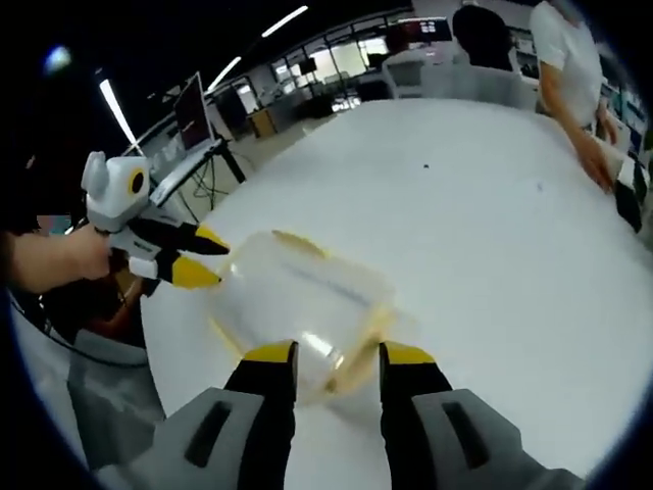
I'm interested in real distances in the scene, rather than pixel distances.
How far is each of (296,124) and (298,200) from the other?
4839mm

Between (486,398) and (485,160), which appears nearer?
(486,398)

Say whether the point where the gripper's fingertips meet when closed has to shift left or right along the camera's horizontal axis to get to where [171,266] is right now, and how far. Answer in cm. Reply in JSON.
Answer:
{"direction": "left", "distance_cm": 16.1}

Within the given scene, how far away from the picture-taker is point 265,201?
1.445ft

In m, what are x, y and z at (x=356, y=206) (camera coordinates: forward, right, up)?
(0.320, 0.032, 0.063)

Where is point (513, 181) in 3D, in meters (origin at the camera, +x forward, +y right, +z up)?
(0.243, 0.283, 0.107)

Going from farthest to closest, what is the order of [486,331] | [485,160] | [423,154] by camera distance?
[423,154]
[485,160]
[486,331]

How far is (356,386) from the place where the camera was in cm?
15.8

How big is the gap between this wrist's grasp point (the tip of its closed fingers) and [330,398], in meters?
0.084

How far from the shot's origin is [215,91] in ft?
12.533

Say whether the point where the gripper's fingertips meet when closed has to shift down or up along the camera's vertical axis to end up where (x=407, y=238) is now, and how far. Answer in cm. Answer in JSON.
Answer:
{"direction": "up", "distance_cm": 6.7}

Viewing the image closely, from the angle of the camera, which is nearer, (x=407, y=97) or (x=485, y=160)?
(x=485, y=160)

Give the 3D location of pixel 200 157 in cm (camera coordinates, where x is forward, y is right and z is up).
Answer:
(49.1, -38.6, 26.0)

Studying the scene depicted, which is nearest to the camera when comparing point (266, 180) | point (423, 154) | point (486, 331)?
point (486, 331)

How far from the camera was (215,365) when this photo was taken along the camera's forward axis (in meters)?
0.213

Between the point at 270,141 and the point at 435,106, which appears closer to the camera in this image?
the point at 435,106

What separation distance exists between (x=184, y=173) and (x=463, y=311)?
2.243ft

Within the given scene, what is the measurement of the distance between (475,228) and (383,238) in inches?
4.67

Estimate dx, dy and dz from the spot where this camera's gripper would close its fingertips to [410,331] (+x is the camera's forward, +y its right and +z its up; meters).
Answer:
(0.048, 0.056, -0.019)

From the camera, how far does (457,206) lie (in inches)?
9.88

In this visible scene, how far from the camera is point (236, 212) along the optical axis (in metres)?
0.465

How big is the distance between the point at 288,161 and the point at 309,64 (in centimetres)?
442.0

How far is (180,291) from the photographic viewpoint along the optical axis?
0.347 meters

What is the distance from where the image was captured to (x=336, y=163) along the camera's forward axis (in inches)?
17.62

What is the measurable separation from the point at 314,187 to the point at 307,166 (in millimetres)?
116

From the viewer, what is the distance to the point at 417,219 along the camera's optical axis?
26.1 cm

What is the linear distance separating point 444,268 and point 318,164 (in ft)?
1.231
